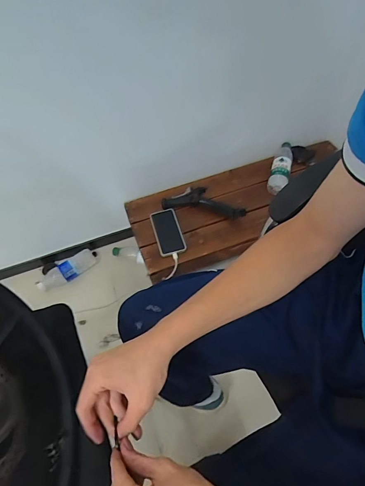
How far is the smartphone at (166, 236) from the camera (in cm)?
100.8
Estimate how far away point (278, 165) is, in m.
1.080
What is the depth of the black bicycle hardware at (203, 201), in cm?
105.4
